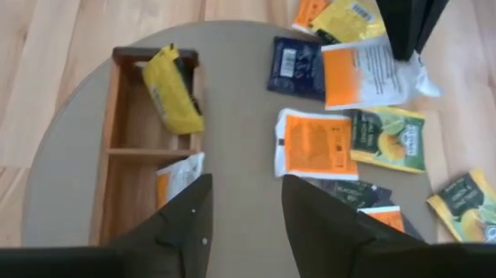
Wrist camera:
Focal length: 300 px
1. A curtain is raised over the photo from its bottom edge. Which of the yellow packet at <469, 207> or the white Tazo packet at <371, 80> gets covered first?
The yellow packet
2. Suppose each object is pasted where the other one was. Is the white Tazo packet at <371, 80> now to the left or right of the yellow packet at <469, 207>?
Right
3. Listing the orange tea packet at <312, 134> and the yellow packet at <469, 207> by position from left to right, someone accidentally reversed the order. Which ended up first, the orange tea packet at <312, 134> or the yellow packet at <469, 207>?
The yellow packet
